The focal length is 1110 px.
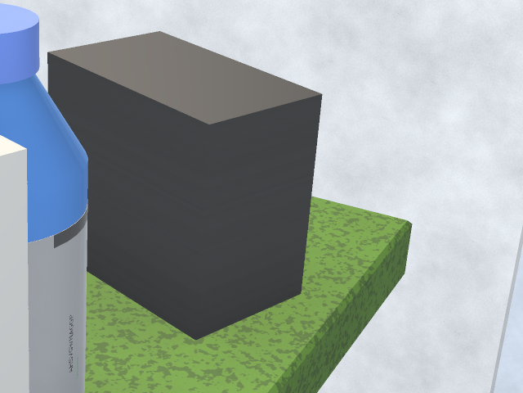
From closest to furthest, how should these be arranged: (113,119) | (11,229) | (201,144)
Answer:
(11,229) → (201,144) → (113,119)

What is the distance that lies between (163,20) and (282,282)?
46.8 cm

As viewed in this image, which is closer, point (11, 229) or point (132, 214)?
point (11, 229)

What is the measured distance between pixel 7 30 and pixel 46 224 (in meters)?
0.050

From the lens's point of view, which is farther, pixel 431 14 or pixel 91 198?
pixel 431 14

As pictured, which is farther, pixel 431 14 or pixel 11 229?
pixel 431 14

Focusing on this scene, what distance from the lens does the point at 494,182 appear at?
78.0 cm

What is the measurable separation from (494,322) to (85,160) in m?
0.573

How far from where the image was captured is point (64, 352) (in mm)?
308

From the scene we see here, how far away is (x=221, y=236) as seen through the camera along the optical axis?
0.380m

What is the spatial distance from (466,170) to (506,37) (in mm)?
101

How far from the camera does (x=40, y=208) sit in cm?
28.2

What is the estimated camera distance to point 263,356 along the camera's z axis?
38.4 centimetres

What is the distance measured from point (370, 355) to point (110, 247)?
1.620 feet

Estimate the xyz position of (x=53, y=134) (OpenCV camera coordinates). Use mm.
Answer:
(-54, -16, 288)

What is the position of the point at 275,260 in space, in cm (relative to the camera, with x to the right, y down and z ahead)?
(0.5, 2.4, 40.7)

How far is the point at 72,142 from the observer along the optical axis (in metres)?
0.296

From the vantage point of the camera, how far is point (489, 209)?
78.9 cm

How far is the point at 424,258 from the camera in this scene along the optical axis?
2.705 ft

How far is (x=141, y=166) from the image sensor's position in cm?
38.8

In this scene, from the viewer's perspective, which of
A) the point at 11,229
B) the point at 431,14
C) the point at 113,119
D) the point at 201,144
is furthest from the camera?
the point at 431,14

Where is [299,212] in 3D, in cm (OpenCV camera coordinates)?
(1.4, 0.6, 40.8)

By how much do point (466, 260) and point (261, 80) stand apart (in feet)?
1.461
